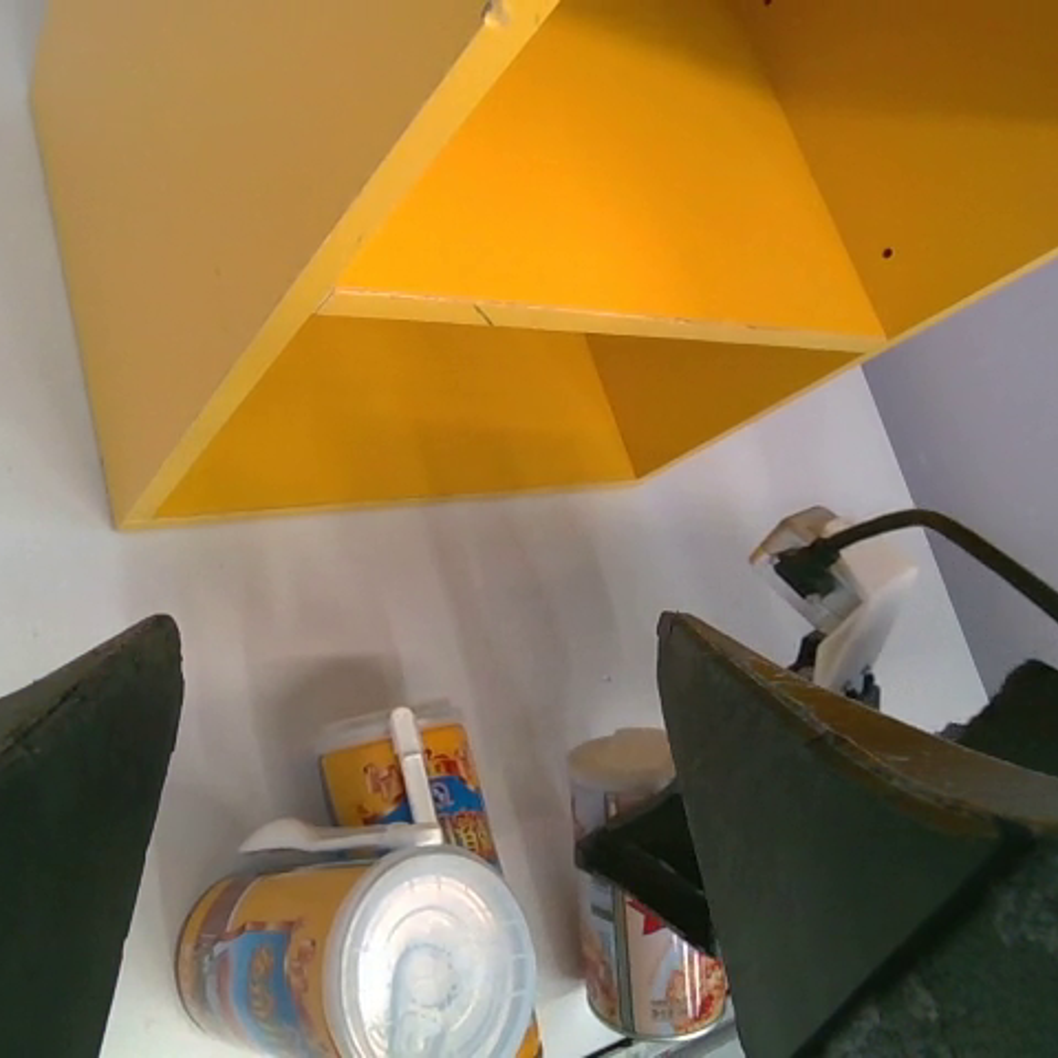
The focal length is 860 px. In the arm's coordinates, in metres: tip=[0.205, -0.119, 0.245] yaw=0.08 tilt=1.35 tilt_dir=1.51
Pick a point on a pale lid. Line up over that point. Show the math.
Pale lid: pixel (430, 957)
Going straight down, the gripper lands at: (99, 797)
Error right in the image ≈ 0.066 m
Error up in the image ≈ -0.053 m
Image right, in the arm's axes = (cos(yaw), sin(yaw)) = (cos(0.08), sin(0.08)) = (0.997, 0.080)
Image up, in the arm's axes = (-sin(yaw), cos(yaw)) = (-0.080, 0.997)
Move = error right * image right + error up * image up = 0.066 * (0.997, 0.080) + (-0.053) * (-0.080, 0.997) = (0.070, -0.048) m
New position = tip + move = (0.205, -0.119) + (0.070, -0.048) = (0.275, -0.167) m
Distance to move = sqrt(0.070^2 + (-0.048)^2) = 0.085 m
Lined up before the move (within 0.02 m)? 0.085 >= 0.02, so no
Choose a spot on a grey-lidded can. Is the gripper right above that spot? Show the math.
Grey-lidded can: pixel (651, 986)
Going straight down, the gripper lands at: (99, 797)
Error right in the image ≈ 0.224 m
Error up in the image ≈ -0.070 m
Image right, in the arm's axes = (cos(yaw), sin(yaw)) = (cos(0.08), sin(0.08)) = (0.997, 0.080)
Image up, in the arm's axes = (-sin(yaw), cos(yaw)) = (-0.080, 0.997)
Move = error right * image right + error up * image up = 0.224 * (0.997, 0.080) + (-0.070) * (-0.080, 0.997) = (0.229, -0.052) m
New position = tip + move = (0.205, -0.119) + (0.229, -0.052) = (0.434, -0.171) m
Distance to move = sqrt(0.229^2 + (-0.052)^2) = 0.235 m
Lined up (within 0.02 m)? 0.235 >= 0.02, so no
